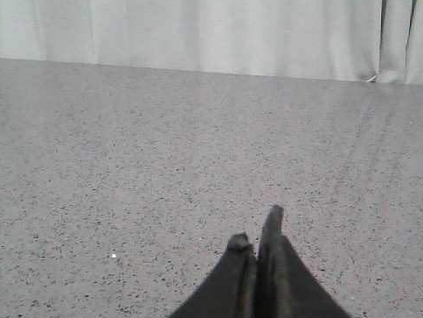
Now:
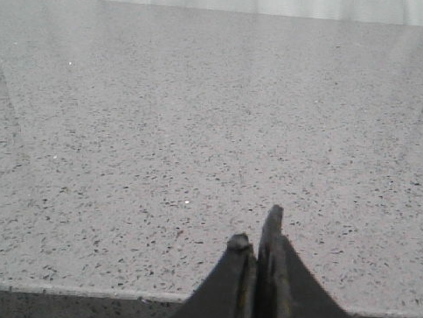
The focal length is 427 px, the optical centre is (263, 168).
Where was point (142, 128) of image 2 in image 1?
[98, 228]
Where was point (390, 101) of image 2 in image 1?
[311, 178]
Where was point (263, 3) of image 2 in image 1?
[204, 62]
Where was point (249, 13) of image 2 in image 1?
[191, 71]
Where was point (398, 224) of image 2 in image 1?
hidden
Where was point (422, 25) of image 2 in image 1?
[346, 80]
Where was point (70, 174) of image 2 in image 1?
[38, 287]
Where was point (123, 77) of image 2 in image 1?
[77, 166]
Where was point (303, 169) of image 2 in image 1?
hidden
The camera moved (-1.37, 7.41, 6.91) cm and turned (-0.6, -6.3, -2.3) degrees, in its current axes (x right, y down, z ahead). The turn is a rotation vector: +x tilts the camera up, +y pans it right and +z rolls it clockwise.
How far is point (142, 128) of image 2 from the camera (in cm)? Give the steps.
Match in image 1: (98, 228)
Lens distortion: small
Without the rotation = (98, 228) rotated by (0.6, 6.3, 2.3) degrees = (148, 216)
Disparity in y = 216 − 128 = 88 px
Pixels from centre = 216 − 168 = 48 px
Depth = (focal length × move down − pixels from centre × move ahead) / disparity = (427 × 7.41 − 48 × 6.91) / 88 = (3164.07 − 331.68) / 88 = 2832.39 / 88 = 32.2 cm
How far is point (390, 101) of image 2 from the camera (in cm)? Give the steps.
Match in image 1: (311, 178)
Lens distortion: small
Without the rotation = (311, 178) rotated by (0.6, 6.3, 2.3) degrees = (359, 177)
Disparity in y = 177 − 101 = 76 px
Pixels from centre = 177 − 168 = 9 px
Depth = (focal length × move down − pixels from centre × move ahead) / disparity = (427 × 7.41 − 9 × 6.91) / 76 = (3164.07 − 62.19) / 76 = 3101.88 / 76 = 40.8 cm
